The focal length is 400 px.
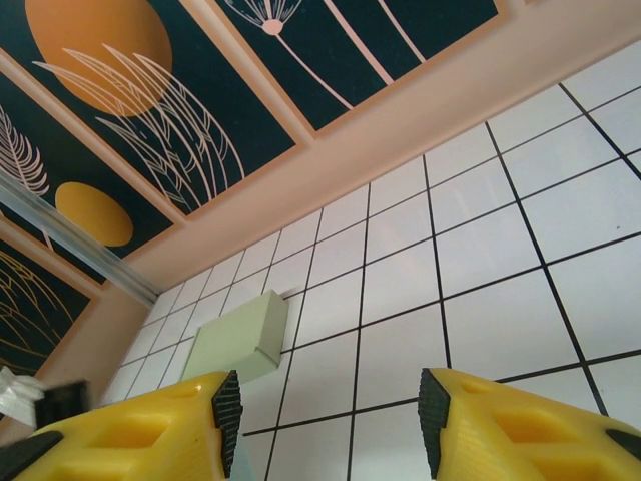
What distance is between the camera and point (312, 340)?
1.601 feet

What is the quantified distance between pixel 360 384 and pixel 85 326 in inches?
28.96

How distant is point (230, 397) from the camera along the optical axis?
0.087 metres

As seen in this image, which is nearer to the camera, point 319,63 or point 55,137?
point 319,63

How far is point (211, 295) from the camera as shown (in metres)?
0.767

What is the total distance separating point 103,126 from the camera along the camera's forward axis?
0.721 metres

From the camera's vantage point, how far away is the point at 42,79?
2.212ft

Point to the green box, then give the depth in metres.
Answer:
(236, 336), 0.525 metres

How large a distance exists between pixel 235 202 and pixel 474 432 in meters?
0.761

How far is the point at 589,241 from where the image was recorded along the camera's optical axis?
0.343m

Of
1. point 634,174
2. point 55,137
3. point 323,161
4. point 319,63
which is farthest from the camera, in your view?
point 55,137

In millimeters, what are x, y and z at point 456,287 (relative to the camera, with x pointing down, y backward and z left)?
(43, -403, -139)

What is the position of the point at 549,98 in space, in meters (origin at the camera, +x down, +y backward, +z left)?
(-0.192, -0.515, -0.301)

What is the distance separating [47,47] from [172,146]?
0.781ft

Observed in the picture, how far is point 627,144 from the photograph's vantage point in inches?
15.24

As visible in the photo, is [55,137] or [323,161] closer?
[323,161]

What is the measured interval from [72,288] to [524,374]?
0.917 meters

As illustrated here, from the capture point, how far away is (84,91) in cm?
67.9
